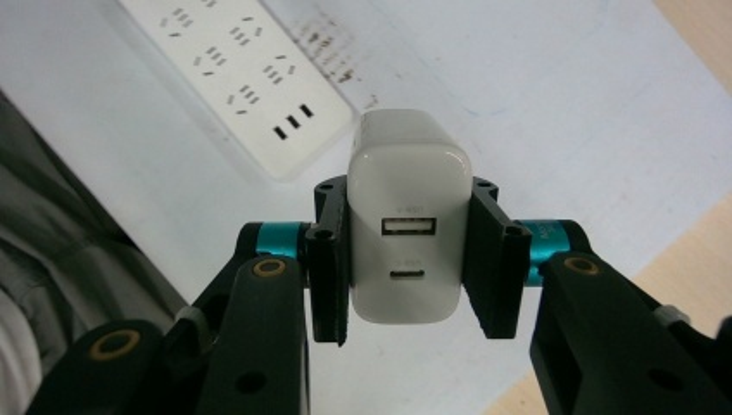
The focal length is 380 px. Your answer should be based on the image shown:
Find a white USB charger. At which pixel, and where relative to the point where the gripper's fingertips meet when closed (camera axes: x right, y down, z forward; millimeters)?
(410, 229), offset (3, -1, -12)

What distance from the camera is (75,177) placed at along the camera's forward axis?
329 mm

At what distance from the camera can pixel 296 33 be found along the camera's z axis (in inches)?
13.30

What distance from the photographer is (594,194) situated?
344mm

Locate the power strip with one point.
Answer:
(233,78)

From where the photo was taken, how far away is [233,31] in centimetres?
30.7

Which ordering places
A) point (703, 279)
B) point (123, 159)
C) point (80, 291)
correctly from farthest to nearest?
1. point (80, 291)
2. point (703, 279)
3. point (123, 159)

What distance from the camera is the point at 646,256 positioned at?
34.5 cm

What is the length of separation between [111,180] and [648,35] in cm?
51.0

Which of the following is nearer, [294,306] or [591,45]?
[294,306]

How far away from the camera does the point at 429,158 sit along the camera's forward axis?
0.308 feet

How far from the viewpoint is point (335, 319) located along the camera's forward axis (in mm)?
88

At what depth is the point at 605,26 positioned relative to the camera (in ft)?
1.144

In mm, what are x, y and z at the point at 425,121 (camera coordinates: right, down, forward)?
(20, -29, 127)

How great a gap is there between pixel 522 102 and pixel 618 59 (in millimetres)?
102

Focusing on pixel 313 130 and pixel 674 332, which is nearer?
pixel 674 332

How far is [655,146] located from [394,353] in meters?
0.309

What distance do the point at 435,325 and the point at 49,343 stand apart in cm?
41.9

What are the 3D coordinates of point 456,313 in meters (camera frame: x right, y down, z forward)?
(0.083, 0.097, 0.340)
